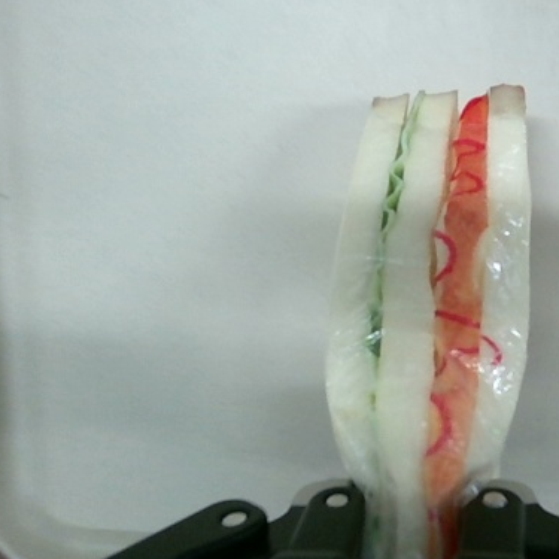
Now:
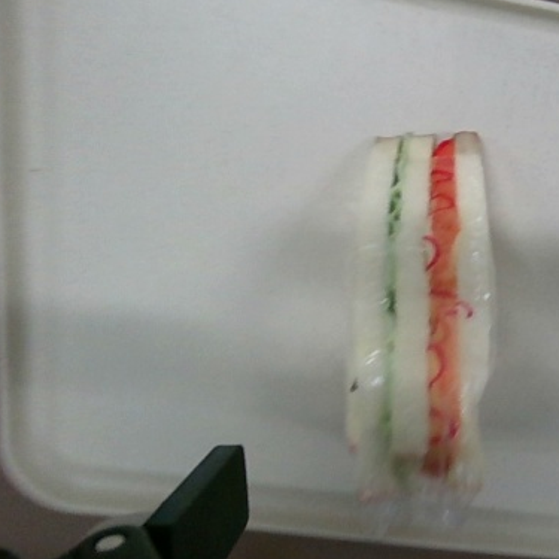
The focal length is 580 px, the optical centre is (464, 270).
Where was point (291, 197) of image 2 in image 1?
[302, 214]
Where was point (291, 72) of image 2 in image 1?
[296, 66]
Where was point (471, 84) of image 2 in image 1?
[511, 71]
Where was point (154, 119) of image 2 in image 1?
[138, 130]
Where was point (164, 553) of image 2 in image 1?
on the gripper
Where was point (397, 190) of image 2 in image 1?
moved
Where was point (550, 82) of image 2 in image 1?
out of view
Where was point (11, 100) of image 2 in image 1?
out of view
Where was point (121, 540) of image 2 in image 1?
on the gripper
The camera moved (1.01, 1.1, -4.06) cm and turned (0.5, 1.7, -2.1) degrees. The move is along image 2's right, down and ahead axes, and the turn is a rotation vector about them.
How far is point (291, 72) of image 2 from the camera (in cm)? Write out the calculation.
In image 1: (296, 66)
Lens distortion: small
Corrected for the turn = (296, 66) rotated by (-0.5, -1.7, 2.1) degrees = (285, 64)
Parallax in y = 64 − 72 = -8 px, too small to triangulate
Depth by eye ≈ 24.5 cm
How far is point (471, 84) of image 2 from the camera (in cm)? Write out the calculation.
In image 1: (511, 71)
Lens distortion: small
Corrected for the turn = (511, 71) rotated by (-0.5, -1.7, 2.1) degrees = (501, 79)
Parallax in x = 501 − 471 = 30 px
Pixels from centre = 501 − 464 = 37 px
Depth = (focal length × move right − pixels from centre × move ahead) / parallax = (580 × 1.01 − 37 × (-4.06)) / 30 = (585.8 − (-150.22)) / 30 = 736.02 / 30 = 24.5 cm
